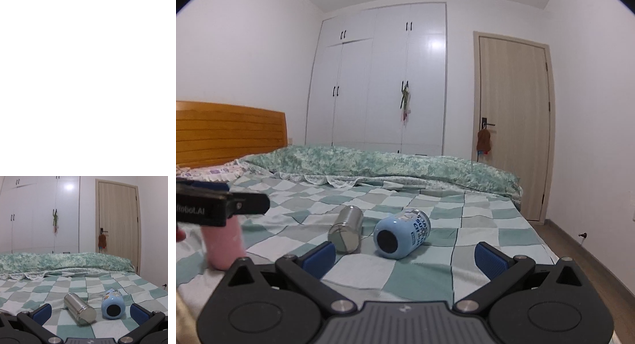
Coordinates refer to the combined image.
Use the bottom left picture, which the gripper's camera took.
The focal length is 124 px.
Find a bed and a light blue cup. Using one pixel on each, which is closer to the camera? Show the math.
Bed: pixel (9, 296), depth: about 52.3 cm
Light blue cup: pixel (113, 307), depth: about 37.7 cm
Depths: 37.7 < 52.3
Closer: light blue cup
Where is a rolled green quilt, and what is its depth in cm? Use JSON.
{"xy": [52, 263], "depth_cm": 99.6}
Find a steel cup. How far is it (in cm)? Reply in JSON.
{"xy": [79, 310], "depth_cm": 36.2}
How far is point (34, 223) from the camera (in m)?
1.93
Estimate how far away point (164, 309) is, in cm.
39.0
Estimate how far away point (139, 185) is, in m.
1.99
